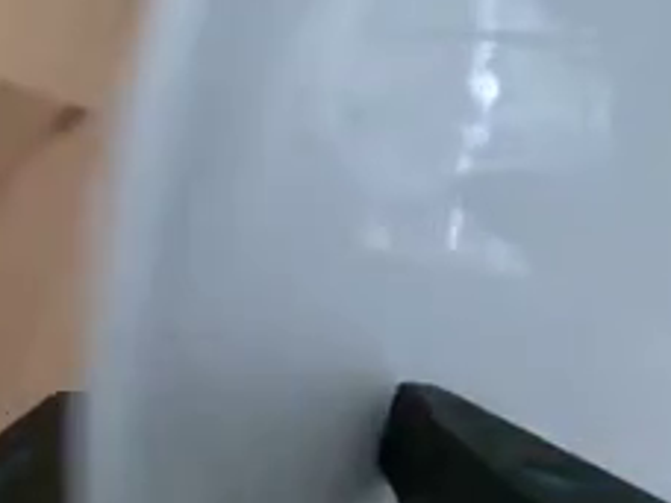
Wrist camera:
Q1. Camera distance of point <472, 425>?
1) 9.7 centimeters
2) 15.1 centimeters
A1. 1

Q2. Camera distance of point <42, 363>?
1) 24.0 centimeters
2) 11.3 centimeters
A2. 1

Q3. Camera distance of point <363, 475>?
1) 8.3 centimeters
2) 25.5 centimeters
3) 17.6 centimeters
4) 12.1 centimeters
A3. 4

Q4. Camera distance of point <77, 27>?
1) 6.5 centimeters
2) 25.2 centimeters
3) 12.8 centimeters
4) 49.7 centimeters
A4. 2

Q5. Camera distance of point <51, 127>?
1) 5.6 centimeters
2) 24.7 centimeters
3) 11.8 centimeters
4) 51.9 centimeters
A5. 2

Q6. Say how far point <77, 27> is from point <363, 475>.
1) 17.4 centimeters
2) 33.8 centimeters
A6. 1

